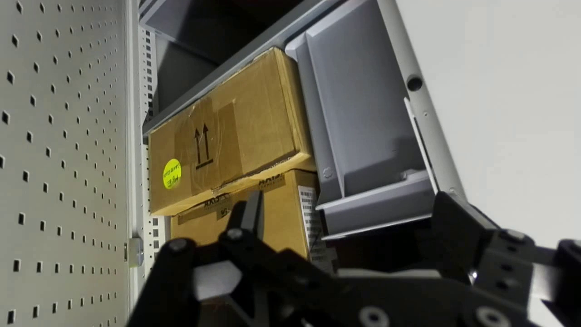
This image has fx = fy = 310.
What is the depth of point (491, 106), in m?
0.262
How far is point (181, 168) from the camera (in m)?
0.620
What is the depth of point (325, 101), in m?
0.444
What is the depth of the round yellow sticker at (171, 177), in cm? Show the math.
Real size: about 6.2 cm
Endpoints: (171, 159), (171, 188)
Size in pixels = 188 - 159 = 29 px
Distance = focal length * real size / size in pixels = 310 * 6.2 / 29 = 66.3 cm
